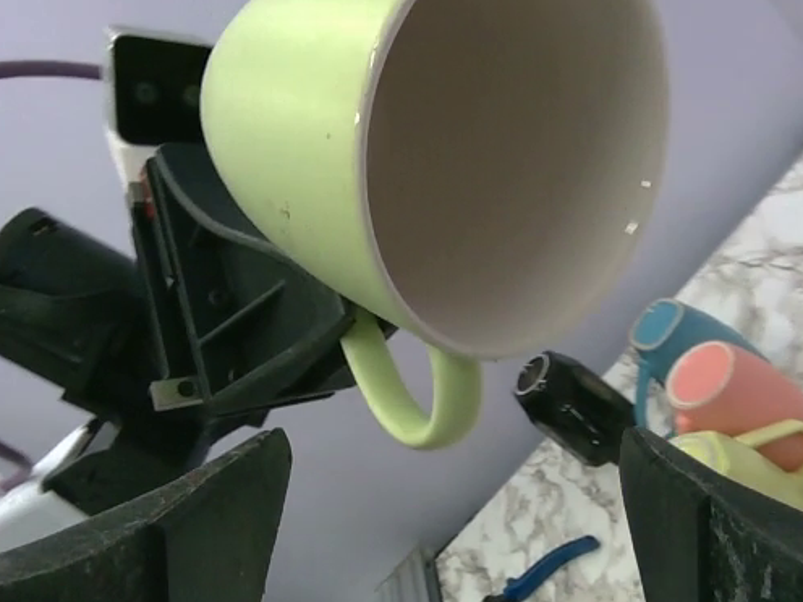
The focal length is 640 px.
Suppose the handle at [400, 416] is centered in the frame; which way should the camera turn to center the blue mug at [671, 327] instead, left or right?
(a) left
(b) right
(b) right
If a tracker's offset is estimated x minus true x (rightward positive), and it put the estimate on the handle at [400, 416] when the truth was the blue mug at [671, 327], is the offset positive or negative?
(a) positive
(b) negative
(b) negative
